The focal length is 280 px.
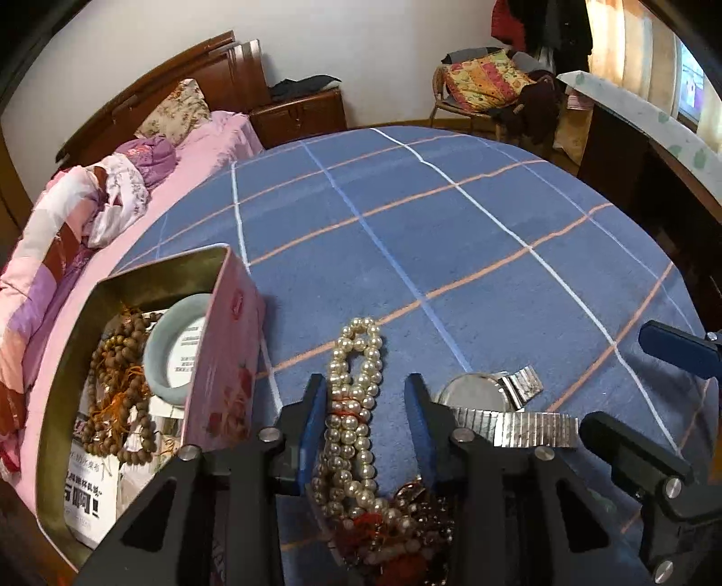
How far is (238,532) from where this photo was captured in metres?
0.041

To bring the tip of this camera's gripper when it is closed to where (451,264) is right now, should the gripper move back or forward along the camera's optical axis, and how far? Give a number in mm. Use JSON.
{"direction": "forward", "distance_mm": 34}

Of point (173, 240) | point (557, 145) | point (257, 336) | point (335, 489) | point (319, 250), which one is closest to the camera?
point (335, 489)

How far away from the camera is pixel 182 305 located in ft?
0.499

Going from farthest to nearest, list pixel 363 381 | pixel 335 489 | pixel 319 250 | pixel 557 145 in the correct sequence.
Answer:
pixel 557 145 > pixel 319 250 > pixel 363 381 > pixel 335 489

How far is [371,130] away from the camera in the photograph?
0.971 ft

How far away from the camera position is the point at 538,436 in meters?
0.086

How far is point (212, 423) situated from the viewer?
0.299 ft

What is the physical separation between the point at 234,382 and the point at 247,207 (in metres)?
0.176

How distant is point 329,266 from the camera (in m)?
0.176

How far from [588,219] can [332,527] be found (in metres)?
0.279

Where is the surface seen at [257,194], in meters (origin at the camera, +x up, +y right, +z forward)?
(0.111, -0.101, 0.236)

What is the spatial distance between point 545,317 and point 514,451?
3.80 inches

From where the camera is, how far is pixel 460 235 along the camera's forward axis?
0.178 meters

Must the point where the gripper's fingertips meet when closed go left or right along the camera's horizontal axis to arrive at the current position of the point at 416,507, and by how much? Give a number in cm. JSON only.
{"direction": "right", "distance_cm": 2.1}

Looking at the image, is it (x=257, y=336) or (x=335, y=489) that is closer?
(x=335, y=489)

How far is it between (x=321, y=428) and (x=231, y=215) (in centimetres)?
20.9

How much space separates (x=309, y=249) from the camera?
0.187 metres

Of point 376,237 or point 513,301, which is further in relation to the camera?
point 376,237

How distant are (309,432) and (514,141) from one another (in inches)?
51.47

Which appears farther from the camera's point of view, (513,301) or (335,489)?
(513,301)

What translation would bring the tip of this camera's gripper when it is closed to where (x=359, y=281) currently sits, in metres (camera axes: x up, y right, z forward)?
(0.052, -0.002, 0.035)

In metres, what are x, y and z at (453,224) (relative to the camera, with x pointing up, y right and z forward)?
(0.062, 0.064, 0.185)

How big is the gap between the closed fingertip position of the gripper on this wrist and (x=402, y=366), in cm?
2.1

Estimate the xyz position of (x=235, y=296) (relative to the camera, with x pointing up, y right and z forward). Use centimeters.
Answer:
(0.7, -6.3, 12.8)

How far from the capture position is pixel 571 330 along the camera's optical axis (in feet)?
0.415

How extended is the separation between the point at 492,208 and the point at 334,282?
0.448 ft
